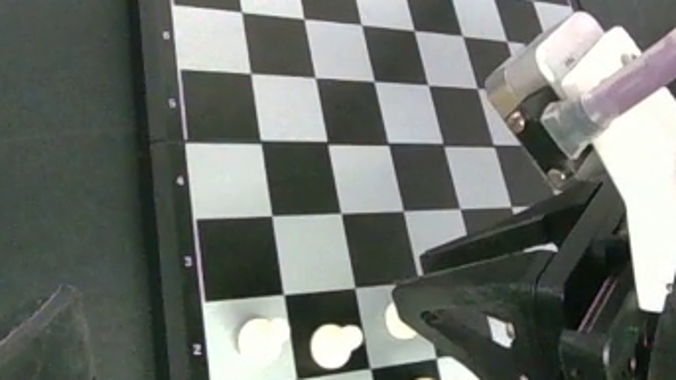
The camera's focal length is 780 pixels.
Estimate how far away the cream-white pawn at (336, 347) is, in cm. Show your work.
True size ≈ 1.9 cm
Edges: (310, 347), (359, 347)
Size in pixels = 359 − 310 = 49 px
Distance = focal length × true size ÷ size in pixels = 780 × 1.9 ÷ 49 = 30.2 cm
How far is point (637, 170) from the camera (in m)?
0.204
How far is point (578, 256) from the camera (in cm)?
23.0
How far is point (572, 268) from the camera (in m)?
0.227
